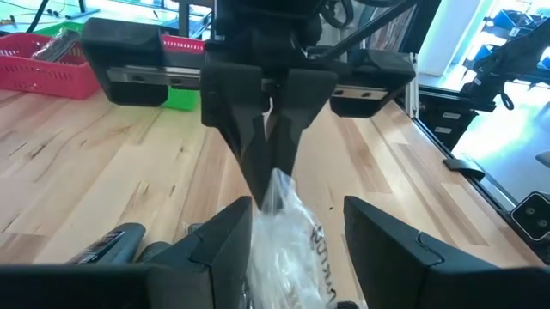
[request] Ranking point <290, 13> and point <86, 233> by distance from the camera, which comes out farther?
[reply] The more distant is point <86, 233>.
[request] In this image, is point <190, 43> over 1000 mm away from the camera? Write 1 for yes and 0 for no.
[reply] 0
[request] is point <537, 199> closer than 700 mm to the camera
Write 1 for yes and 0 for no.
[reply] 1
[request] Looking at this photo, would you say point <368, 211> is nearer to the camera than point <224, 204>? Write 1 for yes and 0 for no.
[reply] 1
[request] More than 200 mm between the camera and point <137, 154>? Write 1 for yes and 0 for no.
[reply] 1
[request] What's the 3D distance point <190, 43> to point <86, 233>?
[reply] 466 mm
